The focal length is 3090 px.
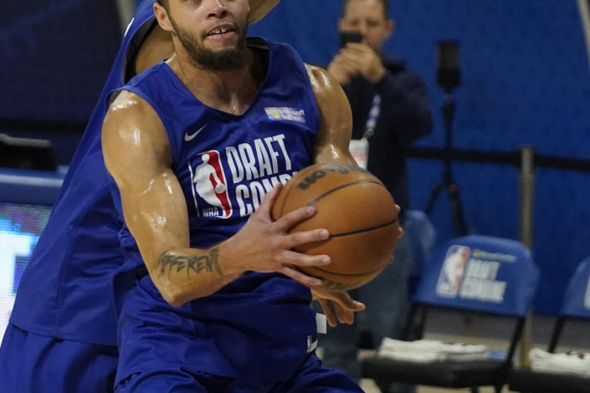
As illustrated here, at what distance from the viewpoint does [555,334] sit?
15.5 metres

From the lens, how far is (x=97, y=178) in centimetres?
887

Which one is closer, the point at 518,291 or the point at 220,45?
the point at 220,45

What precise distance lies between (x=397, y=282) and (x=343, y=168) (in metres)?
8.47

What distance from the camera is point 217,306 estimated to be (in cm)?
795

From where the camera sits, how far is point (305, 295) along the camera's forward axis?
26.8 feet

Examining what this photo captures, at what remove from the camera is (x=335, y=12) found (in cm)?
2406

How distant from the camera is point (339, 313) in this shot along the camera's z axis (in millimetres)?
8057

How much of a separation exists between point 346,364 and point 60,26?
11365 millimetres

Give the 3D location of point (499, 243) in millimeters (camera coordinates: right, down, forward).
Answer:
(1016, 235, 15409)

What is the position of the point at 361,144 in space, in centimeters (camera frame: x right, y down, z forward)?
(32, -25, 1503)

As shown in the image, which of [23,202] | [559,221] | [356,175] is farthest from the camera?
[559,221]

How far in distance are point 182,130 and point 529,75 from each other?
15.8 metres

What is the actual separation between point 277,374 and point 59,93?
1820cm

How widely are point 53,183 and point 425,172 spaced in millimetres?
10071

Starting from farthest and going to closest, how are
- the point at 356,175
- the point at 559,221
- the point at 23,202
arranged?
the point at 559,221 → the point at 23,202 → the point at 356,175

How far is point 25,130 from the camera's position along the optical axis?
2612 centimetres

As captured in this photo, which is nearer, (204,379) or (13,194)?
(204,379)

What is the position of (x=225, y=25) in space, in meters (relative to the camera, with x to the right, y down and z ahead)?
(-0.18, -0.44, 7.98)

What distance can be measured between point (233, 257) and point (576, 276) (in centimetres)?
831

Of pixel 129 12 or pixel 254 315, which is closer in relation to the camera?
pixel 254 315

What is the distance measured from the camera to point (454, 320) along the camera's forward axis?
2438cm

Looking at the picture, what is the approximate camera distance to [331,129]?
27.7 feet
